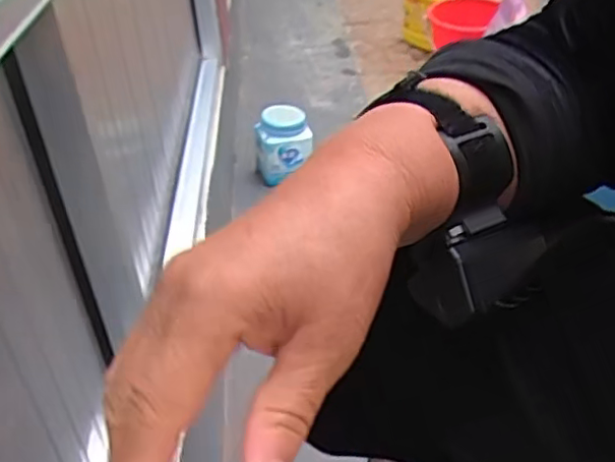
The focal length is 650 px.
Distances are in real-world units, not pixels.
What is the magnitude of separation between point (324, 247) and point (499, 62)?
6.33 inches

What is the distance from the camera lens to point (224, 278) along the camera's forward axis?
7.97 inches

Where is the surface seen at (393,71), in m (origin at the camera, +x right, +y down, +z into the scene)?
(0.250, -0.460, 1.872)

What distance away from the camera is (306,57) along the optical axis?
1.61 meters

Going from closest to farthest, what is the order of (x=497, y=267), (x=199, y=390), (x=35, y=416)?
(x=199, y=390) → (x=497, y=267) → (x=35, y=416)

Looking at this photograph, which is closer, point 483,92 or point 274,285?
point 274,285

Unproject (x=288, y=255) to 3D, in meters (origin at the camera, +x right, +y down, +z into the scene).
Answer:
(-0.006, 0.008, 0.209)

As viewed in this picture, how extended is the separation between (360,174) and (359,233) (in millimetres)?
28

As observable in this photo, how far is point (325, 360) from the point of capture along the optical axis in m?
0.21

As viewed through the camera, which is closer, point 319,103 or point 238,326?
point 238,326

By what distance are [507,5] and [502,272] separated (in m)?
1.30

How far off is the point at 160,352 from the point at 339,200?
78 millimetres

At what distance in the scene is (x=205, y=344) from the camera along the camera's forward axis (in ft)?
0.65

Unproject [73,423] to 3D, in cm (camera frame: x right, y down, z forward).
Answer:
(-26.7, 22.0, 73.9)

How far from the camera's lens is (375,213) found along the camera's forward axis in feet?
0.75

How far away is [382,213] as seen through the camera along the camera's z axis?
0.757ft

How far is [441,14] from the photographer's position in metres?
1.87

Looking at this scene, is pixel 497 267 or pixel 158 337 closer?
pixel 158 337

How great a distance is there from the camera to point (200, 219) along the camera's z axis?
82.3 centimetres

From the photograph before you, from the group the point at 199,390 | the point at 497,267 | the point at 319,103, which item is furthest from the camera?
the point at 319,103

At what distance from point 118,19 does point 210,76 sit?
43.1 centimetres

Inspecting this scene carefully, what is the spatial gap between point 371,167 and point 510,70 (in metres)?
0.11

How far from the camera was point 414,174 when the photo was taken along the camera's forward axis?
248 mm
